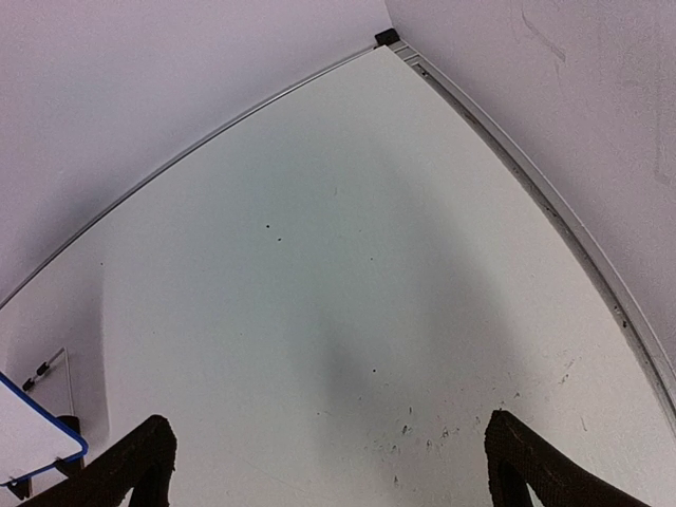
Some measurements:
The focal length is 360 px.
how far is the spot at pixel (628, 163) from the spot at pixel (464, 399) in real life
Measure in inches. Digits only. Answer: 6.9
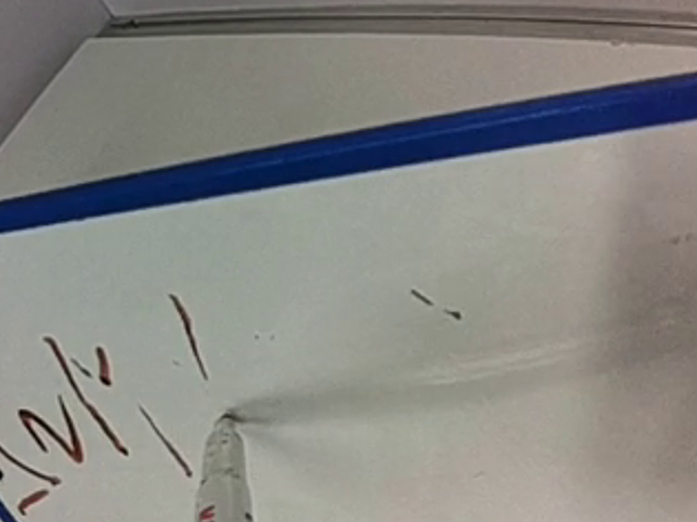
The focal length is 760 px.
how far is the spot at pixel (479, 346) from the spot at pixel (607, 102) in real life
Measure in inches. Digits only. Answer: 2.1
